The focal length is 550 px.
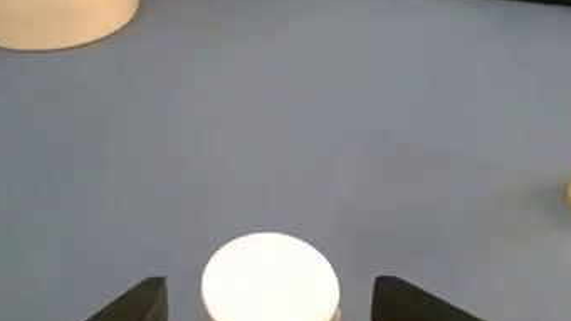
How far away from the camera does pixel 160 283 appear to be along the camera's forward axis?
10.1 centimetres

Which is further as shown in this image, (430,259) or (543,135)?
(543,135)

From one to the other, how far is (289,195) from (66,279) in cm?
8.6

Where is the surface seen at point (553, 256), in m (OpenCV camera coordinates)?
(0.093, 0.034, 0.199)

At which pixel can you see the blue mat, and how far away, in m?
[371, 133], 0.242 m

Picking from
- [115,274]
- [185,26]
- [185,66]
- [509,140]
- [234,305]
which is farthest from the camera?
[185,26]

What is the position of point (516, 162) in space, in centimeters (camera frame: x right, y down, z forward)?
(9.4, 0.1, 23.6)

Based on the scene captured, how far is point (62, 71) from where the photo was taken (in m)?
0.26

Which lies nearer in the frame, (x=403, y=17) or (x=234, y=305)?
(x=234, y=305)

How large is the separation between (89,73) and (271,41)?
0.309ft

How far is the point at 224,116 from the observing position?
243 mm

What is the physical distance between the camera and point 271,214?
20.1 cm

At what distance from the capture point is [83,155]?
0.22 meters

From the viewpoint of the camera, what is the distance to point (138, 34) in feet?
0.95

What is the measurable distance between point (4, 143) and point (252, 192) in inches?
4.12

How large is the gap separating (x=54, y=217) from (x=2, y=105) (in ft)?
0.25

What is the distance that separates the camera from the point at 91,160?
8.45 inches

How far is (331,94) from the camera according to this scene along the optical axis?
26.2 cm
